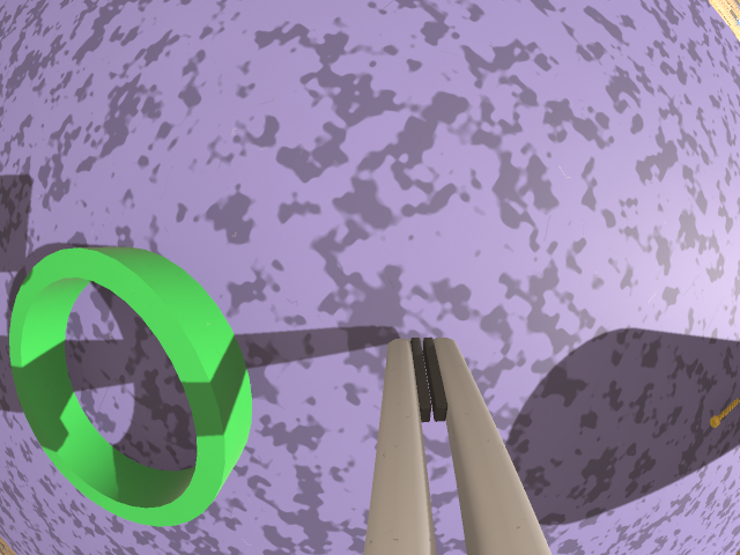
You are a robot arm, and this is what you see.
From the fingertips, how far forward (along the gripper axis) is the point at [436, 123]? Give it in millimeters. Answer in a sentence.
In the pointing direction, the distance still to close between the jaws and the point at [436, 123] is 28 mm.
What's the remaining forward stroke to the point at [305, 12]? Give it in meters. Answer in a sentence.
The remaining forward travel before the fingers are even with the point at [305, 12] is 0.040 m.
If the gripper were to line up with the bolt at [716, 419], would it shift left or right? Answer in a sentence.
From the hand's current position, the bolt at [716, 419] is to the right.
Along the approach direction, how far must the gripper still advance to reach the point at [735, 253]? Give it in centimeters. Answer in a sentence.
Depth-wise, along the approach, the point at [735, 253] lies in front of the fingers by 2.1 cm.
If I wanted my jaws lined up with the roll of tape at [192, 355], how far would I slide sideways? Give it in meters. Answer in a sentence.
To be in line with the roll of tape at [192, 355], the fingertips should slide 0.056 m to the left.
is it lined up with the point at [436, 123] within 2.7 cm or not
Nope
